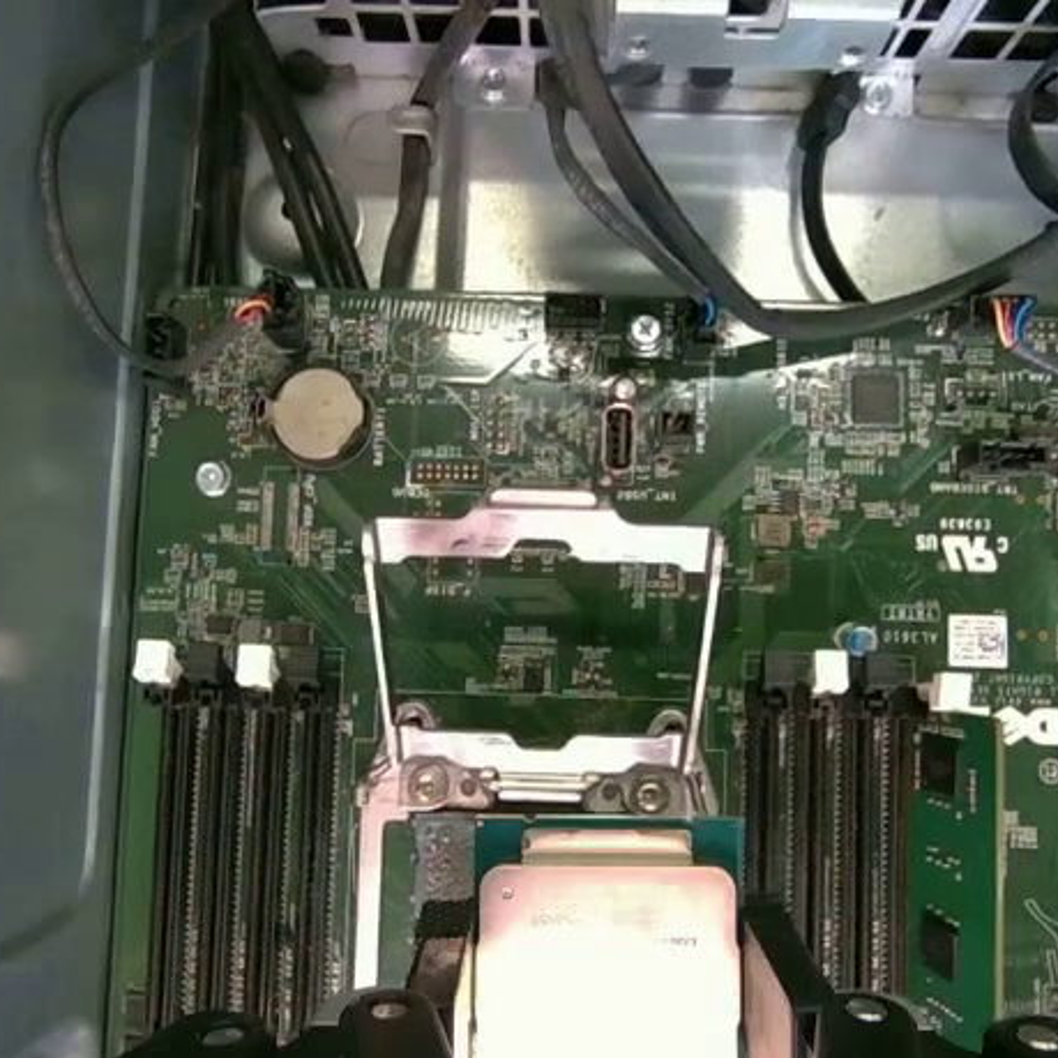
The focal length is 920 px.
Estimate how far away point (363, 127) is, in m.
0.226
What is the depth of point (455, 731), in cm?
19.5
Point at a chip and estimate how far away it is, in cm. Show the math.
Pixel: (939, 934)
Edges: (939, 916), (939, 976)
Size in pixels = 976 − 916 = 60 px
Actual size ≈ 1.1 cm
Depth = focal length × actual size / size in pixels = 920 × 1.1 / 60 = 16.9 cm
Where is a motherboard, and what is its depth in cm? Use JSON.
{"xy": [904, 611], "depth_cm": 19.9}
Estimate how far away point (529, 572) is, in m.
0.199
